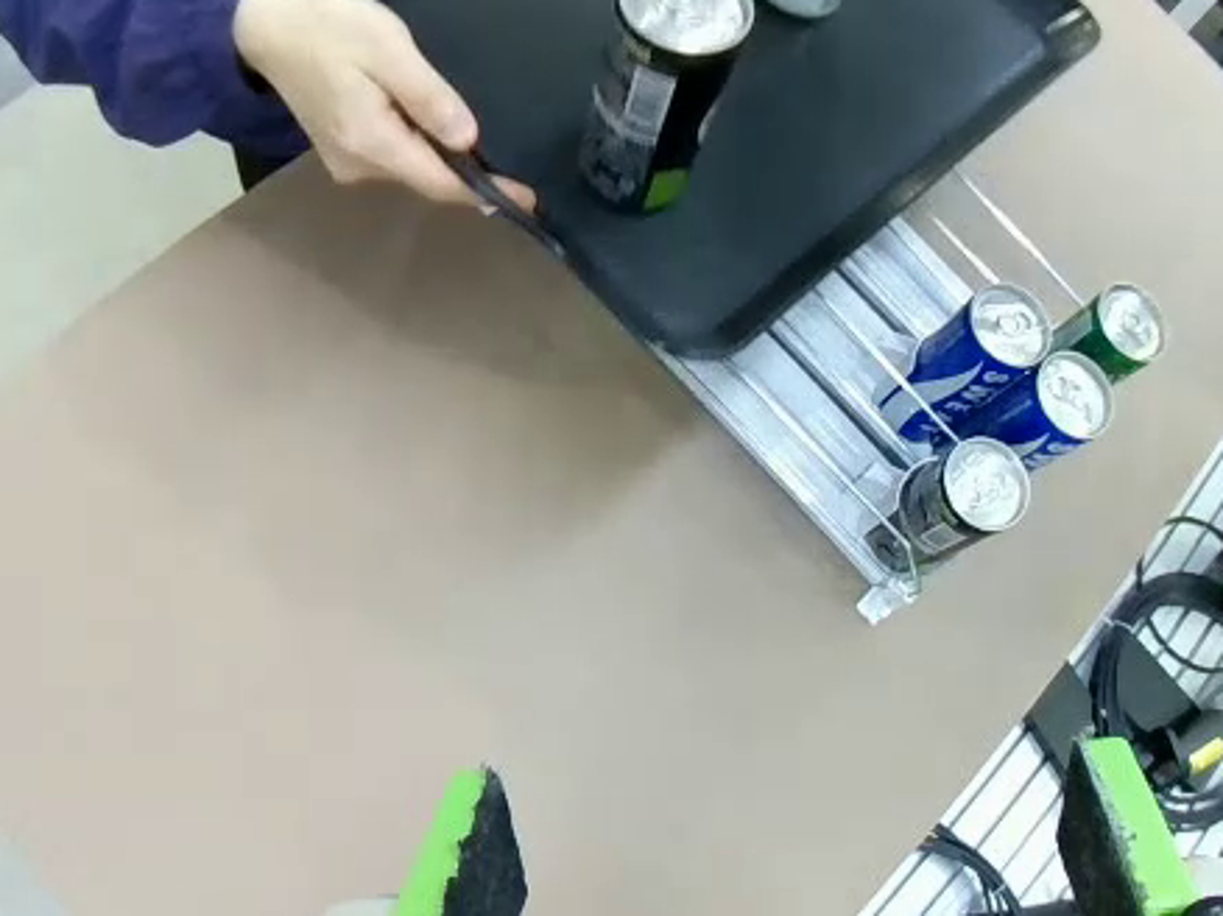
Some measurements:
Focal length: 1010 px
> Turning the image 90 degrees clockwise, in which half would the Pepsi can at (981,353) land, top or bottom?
bottom
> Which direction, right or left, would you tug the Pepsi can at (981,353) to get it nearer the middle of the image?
left
